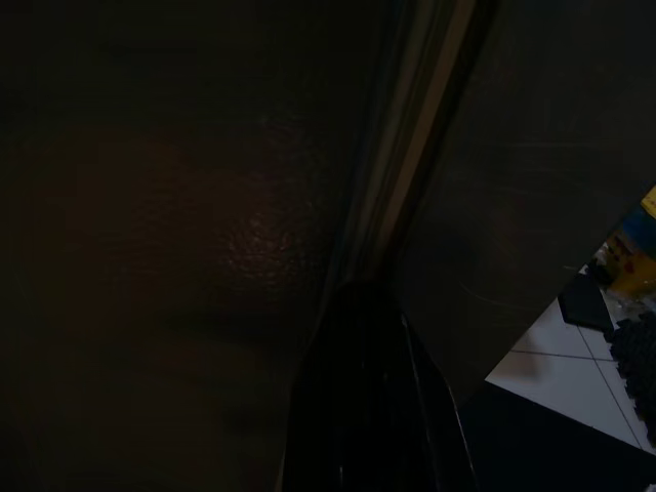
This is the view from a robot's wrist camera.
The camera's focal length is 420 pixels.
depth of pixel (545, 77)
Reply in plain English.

Around 69 millimeters.

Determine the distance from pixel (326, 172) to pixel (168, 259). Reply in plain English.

Somewhere around 46 millimeters.

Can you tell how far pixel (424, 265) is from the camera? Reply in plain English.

Close to 96 millimeters.

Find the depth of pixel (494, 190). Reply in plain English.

Roughly 83 millimeters from the viewpoint.

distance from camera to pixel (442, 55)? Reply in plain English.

Around 66 millimeters.

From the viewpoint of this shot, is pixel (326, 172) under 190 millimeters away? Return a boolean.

True

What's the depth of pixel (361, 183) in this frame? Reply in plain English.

It's 82 millimeters away.

